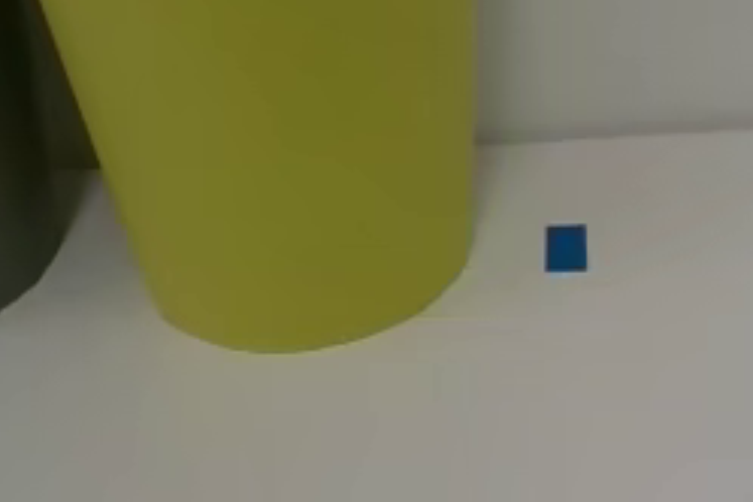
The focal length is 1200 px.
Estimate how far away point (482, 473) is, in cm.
42.9
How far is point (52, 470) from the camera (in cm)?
47.8
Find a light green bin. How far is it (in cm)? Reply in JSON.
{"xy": [276, 65], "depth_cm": 44.3}
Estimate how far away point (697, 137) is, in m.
0.613
